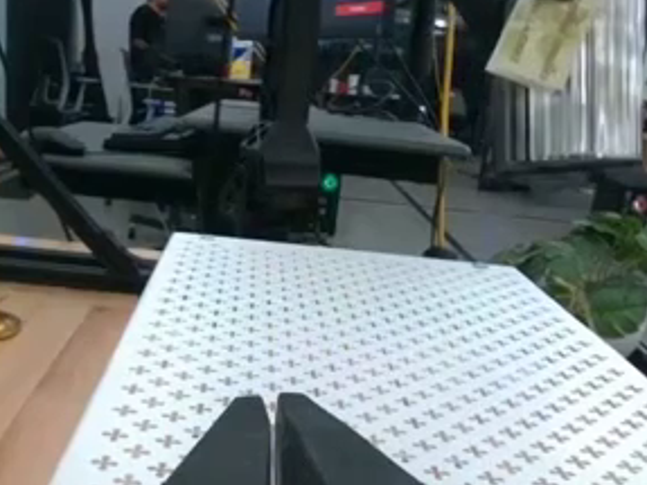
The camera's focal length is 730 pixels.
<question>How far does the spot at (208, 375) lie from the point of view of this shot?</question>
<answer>26.3 cm or so.</answer>
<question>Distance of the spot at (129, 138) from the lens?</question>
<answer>That's 126.7 cm.</answer>
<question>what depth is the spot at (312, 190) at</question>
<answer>74.1 cm from the camera.</answer>
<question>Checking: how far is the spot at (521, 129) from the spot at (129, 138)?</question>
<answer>Around 97.0 cm.</answer>
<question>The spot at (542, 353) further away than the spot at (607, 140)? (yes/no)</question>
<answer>no</answer>
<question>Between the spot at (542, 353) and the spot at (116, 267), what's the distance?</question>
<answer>They're about 53.5 cm apart.</answer>
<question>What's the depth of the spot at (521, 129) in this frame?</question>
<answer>The spot at (521, 129) sits about 41.5 cm away.</answer>
